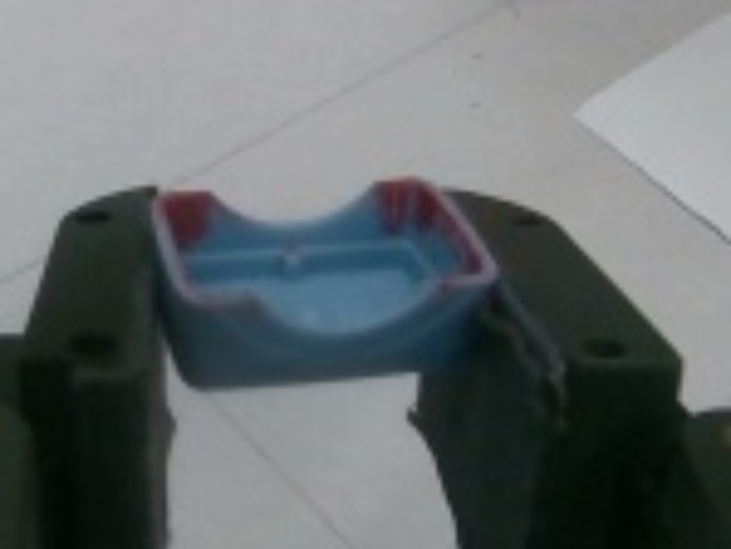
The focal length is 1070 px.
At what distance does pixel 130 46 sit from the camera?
0.704 ft

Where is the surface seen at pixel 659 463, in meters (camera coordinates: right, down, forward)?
(0.023, 0.015, 0.085)

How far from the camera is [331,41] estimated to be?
0.730 feet

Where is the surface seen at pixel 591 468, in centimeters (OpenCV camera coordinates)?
(1.8, 1.5, 8.6)

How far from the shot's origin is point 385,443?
0.533 ft

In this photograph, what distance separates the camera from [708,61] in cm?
23.1

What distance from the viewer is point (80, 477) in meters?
0.08

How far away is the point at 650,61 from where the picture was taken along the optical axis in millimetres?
229

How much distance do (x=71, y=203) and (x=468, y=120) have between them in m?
0.08

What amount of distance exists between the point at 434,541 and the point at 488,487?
0.198ft

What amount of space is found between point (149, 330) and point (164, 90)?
0.427 feet

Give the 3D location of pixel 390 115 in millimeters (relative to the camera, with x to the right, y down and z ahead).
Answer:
(4, -30, 210)

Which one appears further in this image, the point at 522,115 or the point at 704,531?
the point at 522,115

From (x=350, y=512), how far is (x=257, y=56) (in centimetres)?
10.2

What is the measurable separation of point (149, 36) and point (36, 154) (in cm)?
3.9

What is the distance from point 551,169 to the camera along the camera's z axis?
8.13 inches

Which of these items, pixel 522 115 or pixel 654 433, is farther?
pixel 522 115

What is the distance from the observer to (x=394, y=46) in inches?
8.82

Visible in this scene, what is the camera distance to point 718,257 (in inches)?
7.75

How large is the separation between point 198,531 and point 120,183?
0.07 metres
